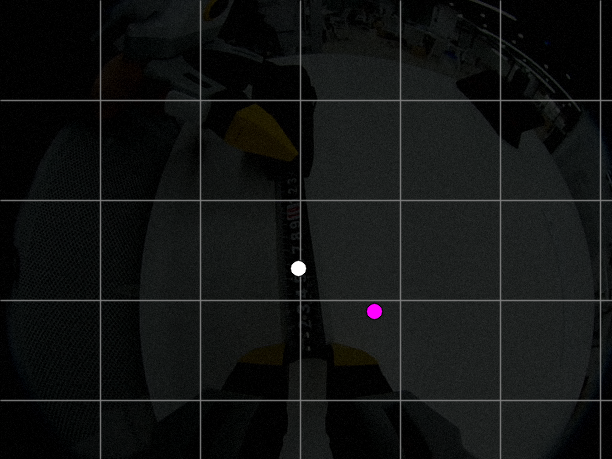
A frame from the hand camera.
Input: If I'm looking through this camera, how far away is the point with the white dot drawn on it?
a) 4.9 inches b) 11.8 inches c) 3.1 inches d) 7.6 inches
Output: a)
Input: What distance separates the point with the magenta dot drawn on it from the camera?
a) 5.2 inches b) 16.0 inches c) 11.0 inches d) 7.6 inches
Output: a)
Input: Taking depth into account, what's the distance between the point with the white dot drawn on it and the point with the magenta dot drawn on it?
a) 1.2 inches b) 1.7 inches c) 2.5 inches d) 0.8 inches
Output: c)
